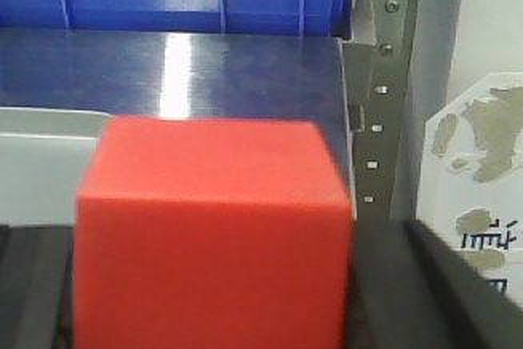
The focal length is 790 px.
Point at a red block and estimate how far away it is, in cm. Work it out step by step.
Pixel: (213, 236)
Opposite edges: (74, 272), (344, 285)
Apparent size = √((344 − 74)² + (285 − 272)²) = 270 px
Physical size ≈ 3.3 cm
Distance from the camera = focal length × physical size ÷ apparent size = 790 × 3.3 ÷ 270 = 9.7 cm
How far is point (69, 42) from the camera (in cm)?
65.4
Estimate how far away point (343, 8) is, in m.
0.708
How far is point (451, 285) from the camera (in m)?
0.094
